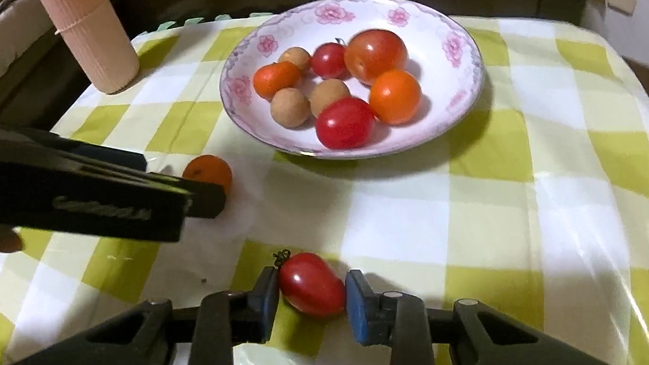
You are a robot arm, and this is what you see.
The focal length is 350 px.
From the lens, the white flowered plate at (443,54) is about 23.5 cm away.
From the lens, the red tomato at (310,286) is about 13.7 cm away.
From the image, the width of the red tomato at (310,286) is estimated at 3.0 cm.
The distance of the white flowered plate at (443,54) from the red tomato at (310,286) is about 20.2 cm.
